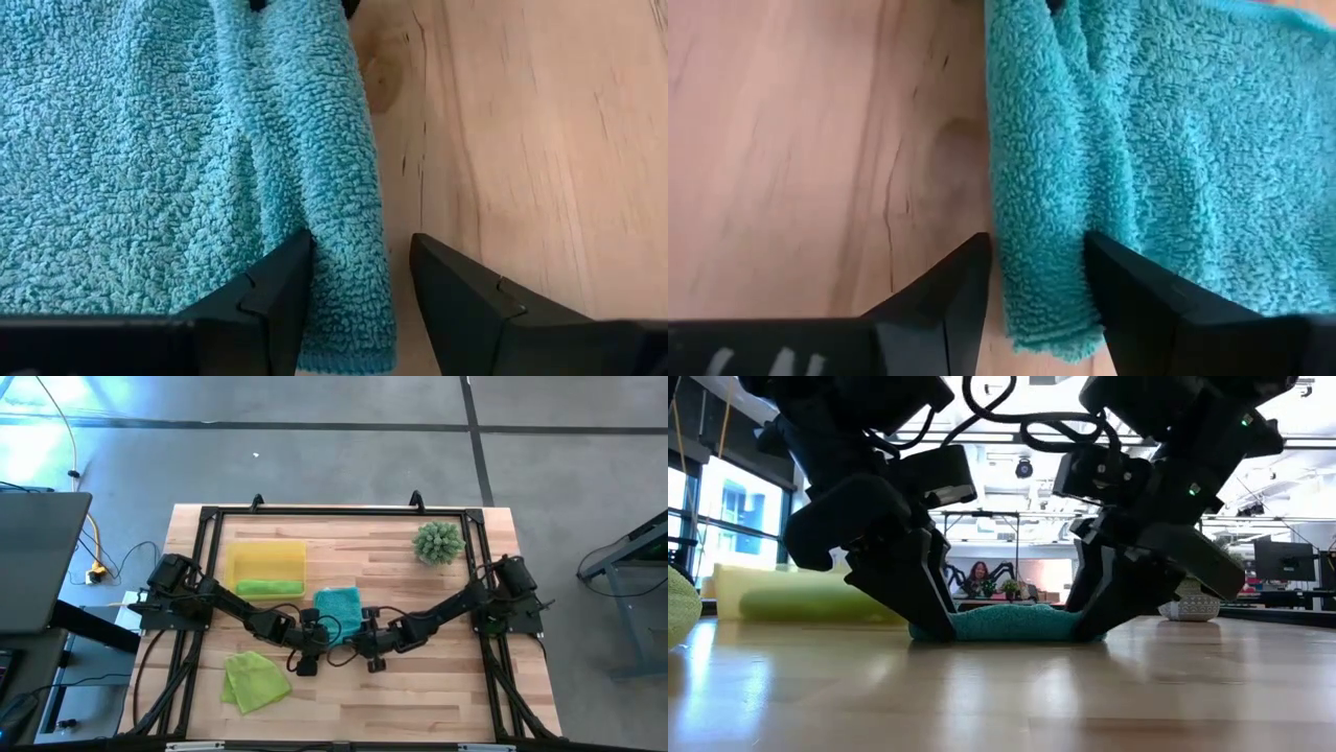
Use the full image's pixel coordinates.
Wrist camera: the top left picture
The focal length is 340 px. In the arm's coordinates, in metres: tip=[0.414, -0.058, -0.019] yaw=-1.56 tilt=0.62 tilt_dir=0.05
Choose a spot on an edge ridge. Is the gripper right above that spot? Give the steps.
Edge ridge: at (345, 262)
Going straight down, the gripper lands at: (367, 250)
Gap right in the picture ~ -0.008 m
Gap up in the picture ~ -0.004 m
Picture right, in the arm's axes = (cos(yaw), sin(yaw)) = (cos(-1.56), sin(-1.56)) = (0.011, -1.000)
Picture up, in the arm's axes = (-sin(yaw), cos(yaw)) = (1.000, 0.011)
Move = gap right * picture right + gap up * picture up = -0.008 * (0.011, -1.000) + (-0.004) * (1.000, 0.011) = (-0.004, 0.008) m
Target = tip + move = (0.414, -0.058) + (-0.004, 0.008) = (0.410, -0.050) m
Distance to move = sqrt((-0.004)**2 + 0.008**2) = 0.009 m
Lined up (within 0.02 m)? 0.009 < 0.02, so yes
